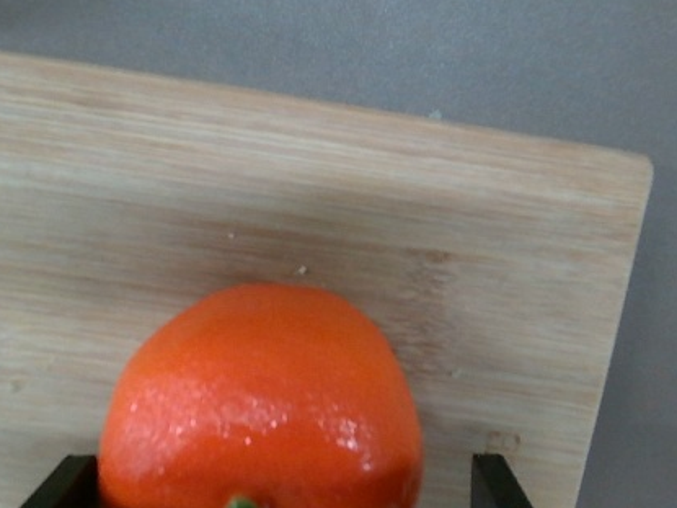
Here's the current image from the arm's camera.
The distance between the lens and the point at (209,337) is 13.4 centimetres.
As the crow flies, the point at (173,448) to the orange at (263,438) is 1.8 centimetres.
The depth of the point at (416,392) minus the depth of the orange at (263,438) comes out to 5.9 centimetres.
Along the camera's viewing axis, the point at (173,448) is 12.5 centimetres out.
The z-distance from the camera to the point at (155,376) is 13.2 centimetres.
In this photo, of the point at (459,303) and the point at (242,343), the more distant one is the point at (459,303).
The estimated depth of the point at (384,412) from the camera is 13.6 centimetres.
